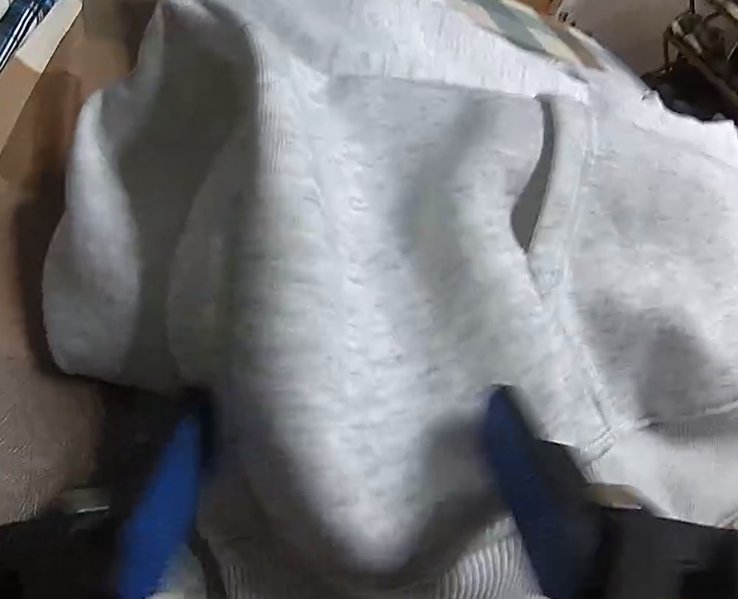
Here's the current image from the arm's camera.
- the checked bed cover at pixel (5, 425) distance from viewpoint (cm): 12
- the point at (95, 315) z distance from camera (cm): 13
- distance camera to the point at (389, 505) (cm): 11
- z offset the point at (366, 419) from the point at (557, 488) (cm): 3
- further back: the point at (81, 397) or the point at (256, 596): point at (81, 397)
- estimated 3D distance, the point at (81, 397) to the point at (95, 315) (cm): 3
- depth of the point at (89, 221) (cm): 13
